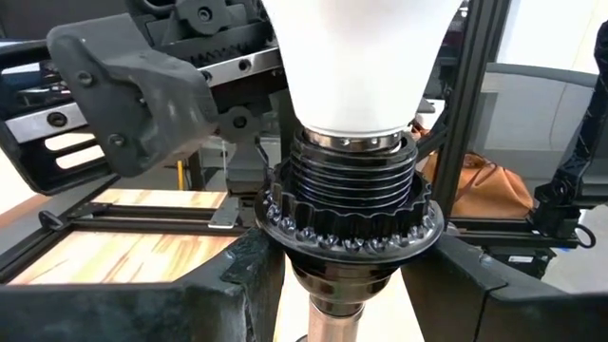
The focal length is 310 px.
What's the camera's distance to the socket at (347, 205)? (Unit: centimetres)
The socket at (347, 205) sits about 7.7 centimetres away.
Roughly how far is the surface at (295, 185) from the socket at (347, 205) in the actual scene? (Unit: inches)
Close to 0.6 inches.
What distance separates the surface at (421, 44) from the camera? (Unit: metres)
0.066 metres or so.
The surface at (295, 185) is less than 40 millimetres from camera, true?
no
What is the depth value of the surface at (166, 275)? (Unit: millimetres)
Approximately 516 millimetres.
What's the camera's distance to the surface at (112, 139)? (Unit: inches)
It's roughly 4.7 inches from the lens.
